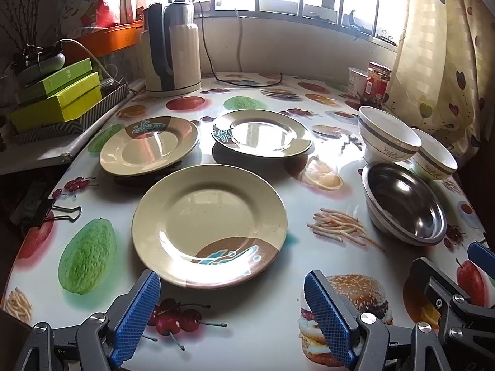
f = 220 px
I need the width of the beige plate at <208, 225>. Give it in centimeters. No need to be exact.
about 15 centimeters

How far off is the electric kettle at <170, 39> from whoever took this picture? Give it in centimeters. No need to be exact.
about 35 centimeters

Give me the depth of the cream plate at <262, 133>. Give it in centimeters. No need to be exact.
about 32 centimeters

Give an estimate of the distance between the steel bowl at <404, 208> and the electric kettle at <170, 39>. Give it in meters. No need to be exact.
about 0.53 meters

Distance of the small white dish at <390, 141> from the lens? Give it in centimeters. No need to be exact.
about 22 centimeters

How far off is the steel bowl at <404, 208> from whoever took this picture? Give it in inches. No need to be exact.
about 9 inches

